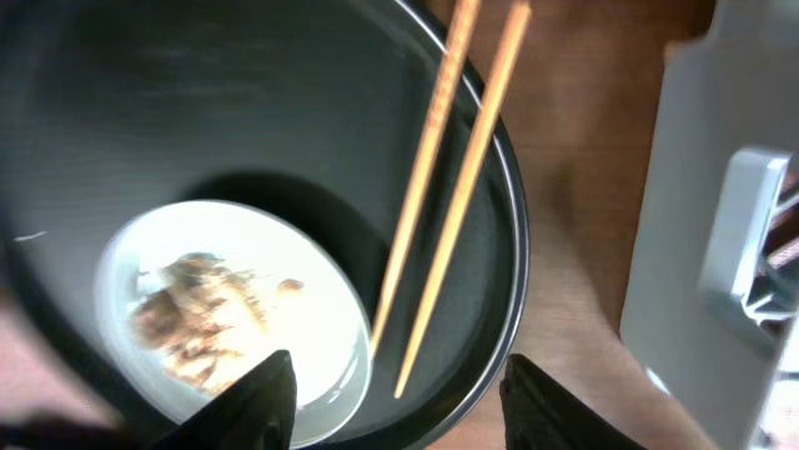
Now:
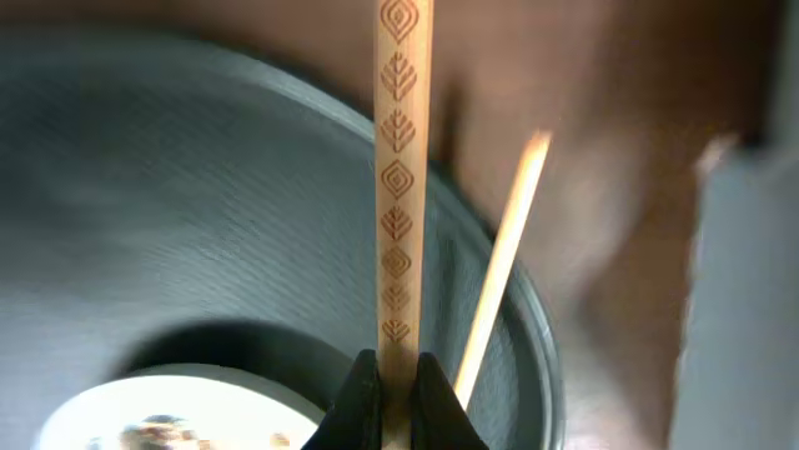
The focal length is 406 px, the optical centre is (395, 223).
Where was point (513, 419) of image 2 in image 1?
[489, 281]
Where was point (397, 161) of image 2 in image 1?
moved
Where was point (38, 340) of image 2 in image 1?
[124, 175]
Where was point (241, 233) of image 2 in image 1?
[290, 93]
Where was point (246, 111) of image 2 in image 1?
out of view
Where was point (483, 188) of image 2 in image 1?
[483, 70]
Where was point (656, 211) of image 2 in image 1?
[623, 102]
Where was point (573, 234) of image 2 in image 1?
[553, 117]
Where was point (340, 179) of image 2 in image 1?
[371, 52]
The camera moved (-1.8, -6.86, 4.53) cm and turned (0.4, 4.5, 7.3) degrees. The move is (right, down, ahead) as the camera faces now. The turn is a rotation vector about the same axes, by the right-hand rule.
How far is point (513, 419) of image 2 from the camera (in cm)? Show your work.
Same point in image 1: (489, 281)
Lens distortion: small
With the camera's turn undone = (489, 281) rotated by (-0.4, -4.5, -7.3) degrees = (463, 273)
Disparity in y = 273 − 419 = -146 px
Pixels from centre = 273 − 223 = 50 px
Depth = (focal length × move down − pixels from centre × move ahead) ÷ disparity = (406 × (-6.86) − 50 × 4.53) ÷ (-146) = (-2785.16 − 226.5) ÷ (-146) = -3011.66 ÷ (-146) = 20.6 cm
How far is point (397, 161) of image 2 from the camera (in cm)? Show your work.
Same point in image 1: it moved, so can't triangulate
Estimated depth ≈ 6.9 cm
